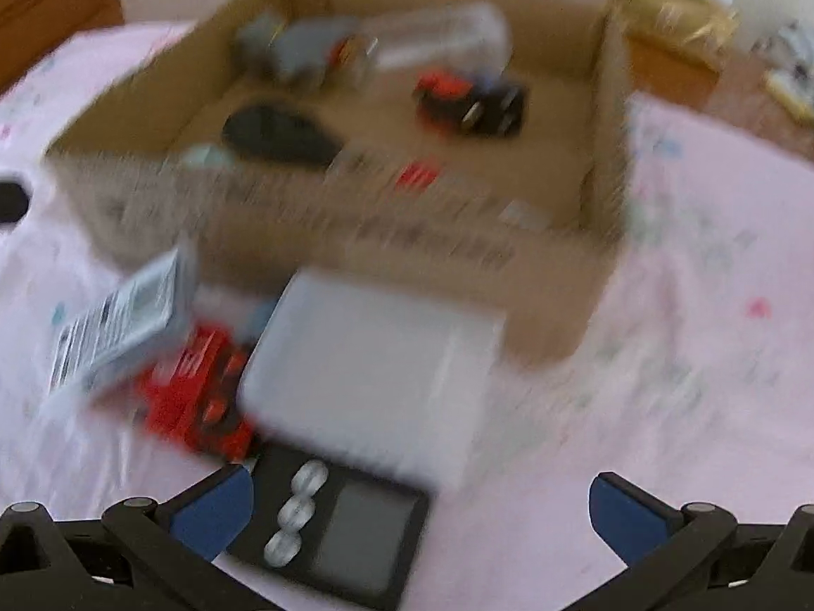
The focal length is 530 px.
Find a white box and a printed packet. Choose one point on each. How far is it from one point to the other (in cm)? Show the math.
White box: at (371, 376), depth ~ 17.6 cm
Printed packet: at (124, 319), depth ~ 19.3 cm
Gap across the image ~ 10.9 cm
Depth gap = 19.3 - 17.6 = 1.7 cm
Total distance = sqrt(gap across the image**2 + depth gap**2) = sqrt(10.9**2 + 1.7**2) = 11.0 cm
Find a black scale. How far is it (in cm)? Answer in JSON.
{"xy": [342, 531], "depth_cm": 17.9}
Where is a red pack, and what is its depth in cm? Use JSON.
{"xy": [195, 390], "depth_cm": 18.2}
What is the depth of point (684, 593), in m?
0.066
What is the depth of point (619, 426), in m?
0.211
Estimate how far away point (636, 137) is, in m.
0.319
